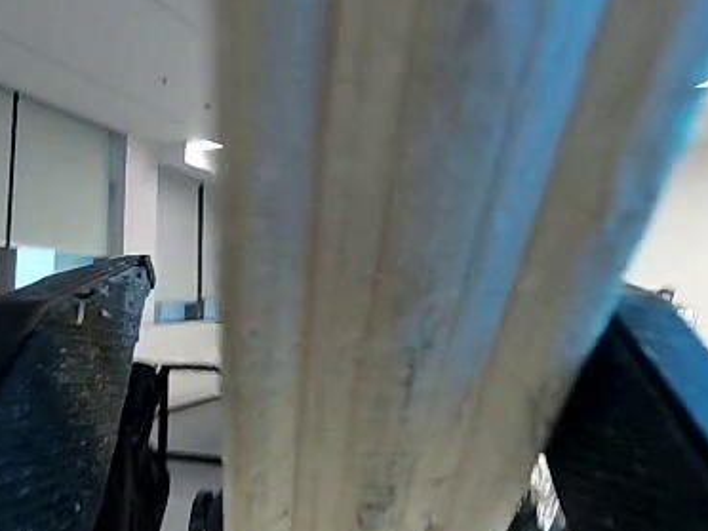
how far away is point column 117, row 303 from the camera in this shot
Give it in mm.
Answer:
86
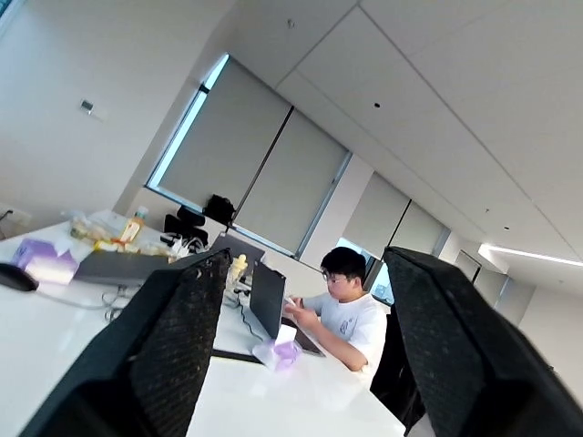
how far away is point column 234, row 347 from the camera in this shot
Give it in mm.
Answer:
773
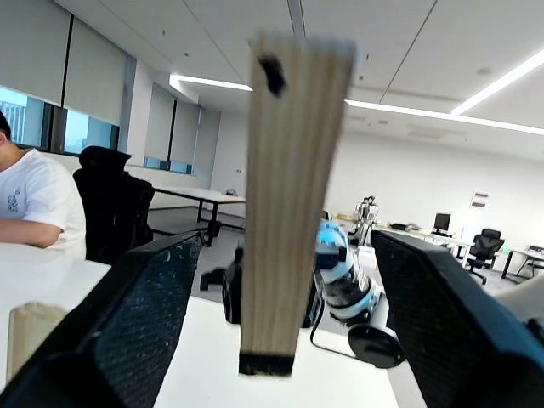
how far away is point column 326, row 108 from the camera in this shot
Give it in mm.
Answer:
68
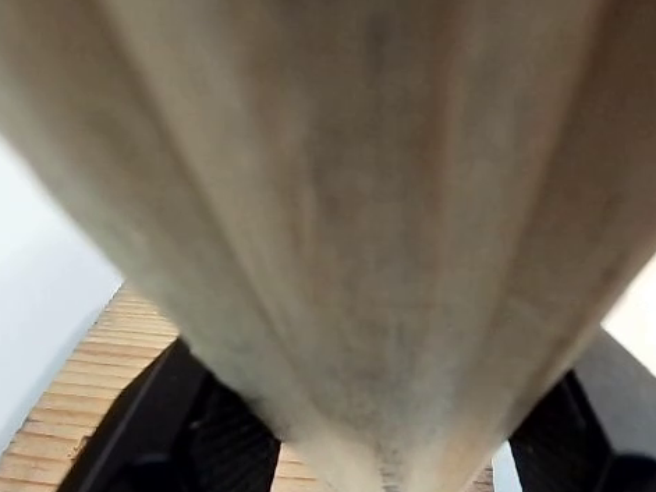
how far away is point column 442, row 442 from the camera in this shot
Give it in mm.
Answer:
67
